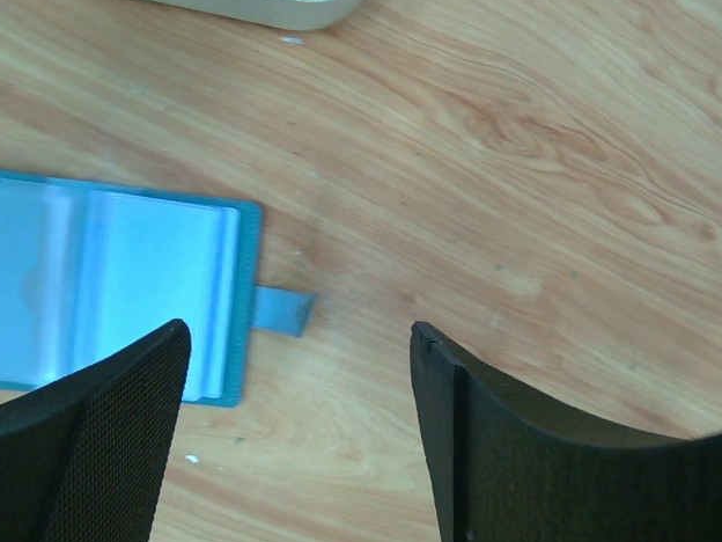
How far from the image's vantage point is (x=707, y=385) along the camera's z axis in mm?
315

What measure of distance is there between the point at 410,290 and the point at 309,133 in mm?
97

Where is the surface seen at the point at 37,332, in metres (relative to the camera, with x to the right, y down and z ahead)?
(-0.154, 0.030, 0.224)

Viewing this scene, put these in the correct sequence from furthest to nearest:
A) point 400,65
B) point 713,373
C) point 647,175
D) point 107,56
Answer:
point 713,373 > point 647,175 > point 400,65 > point 107,56

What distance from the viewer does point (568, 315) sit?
0.29 meters

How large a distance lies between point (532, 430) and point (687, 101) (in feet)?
0.98

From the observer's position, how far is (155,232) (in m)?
0.23

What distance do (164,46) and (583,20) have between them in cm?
22.0

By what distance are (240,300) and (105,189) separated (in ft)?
0.27

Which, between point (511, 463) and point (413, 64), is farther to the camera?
point (413, 64)

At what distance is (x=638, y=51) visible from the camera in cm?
28.4

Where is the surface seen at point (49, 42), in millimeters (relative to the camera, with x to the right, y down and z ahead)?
(-147, -108, 220)

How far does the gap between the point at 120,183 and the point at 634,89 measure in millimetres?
279

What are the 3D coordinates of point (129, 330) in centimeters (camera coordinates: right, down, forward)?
(-11.2, 2.9, 23.2)

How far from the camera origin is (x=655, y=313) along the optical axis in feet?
0.99

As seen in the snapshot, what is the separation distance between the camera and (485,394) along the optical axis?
9.1 cm

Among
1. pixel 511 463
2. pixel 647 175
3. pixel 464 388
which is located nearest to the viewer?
pixel 511 463

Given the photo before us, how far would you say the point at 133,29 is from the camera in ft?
0.75

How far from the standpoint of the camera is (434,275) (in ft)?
0.89

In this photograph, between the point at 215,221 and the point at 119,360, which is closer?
the point at 119,360

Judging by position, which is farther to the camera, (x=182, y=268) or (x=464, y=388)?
(x=182, y=268)

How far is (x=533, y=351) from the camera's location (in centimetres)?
28.8

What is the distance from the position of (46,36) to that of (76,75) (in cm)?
2.2
